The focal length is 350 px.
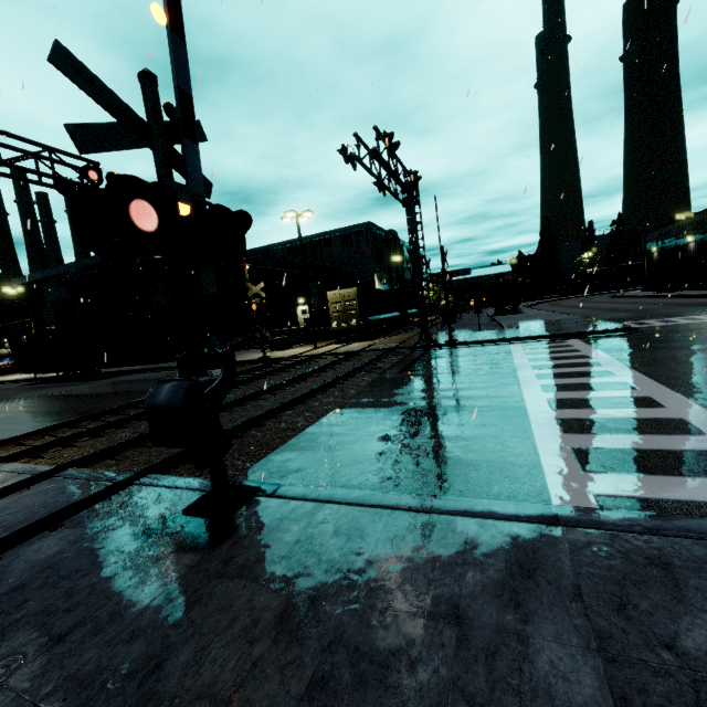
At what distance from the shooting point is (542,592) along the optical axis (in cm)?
259

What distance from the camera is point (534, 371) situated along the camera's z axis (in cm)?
1083

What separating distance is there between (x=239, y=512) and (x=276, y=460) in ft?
7.13

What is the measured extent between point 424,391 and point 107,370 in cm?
3153

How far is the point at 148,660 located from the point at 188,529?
65.0 inches

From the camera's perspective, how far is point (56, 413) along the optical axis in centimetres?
1426

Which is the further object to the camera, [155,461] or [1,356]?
[1,356]

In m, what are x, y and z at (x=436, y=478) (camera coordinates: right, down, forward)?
(1.18, 1.78, 5.01)

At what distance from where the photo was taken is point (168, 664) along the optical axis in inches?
94.7

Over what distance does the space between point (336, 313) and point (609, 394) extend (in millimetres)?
21887

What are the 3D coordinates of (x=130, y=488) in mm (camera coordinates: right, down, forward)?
(-3382, 2056, 5371)

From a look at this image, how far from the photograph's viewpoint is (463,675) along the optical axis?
2.09 meters

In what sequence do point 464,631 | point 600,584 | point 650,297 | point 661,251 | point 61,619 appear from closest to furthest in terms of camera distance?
point 464,631
point 600,584
point 61,619
point 650,297
point 661,251

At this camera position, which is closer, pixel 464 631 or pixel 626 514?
pixel 464 631

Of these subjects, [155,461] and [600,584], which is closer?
[600,584]

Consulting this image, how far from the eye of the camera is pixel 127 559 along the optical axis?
3.63 metres

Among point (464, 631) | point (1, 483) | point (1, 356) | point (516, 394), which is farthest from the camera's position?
point (1, 356)

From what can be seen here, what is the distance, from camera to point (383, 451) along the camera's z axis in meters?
6.23

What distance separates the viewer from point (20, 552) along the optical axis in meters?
4.01

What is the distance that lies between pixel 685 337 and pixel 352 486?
15040mm

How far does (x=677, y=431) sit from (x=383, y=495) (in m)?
4.92

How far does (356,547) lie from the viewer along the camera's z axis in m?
3.36

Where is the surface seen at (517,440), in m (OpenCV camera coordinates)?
(2.77, 1.46, 5.97)
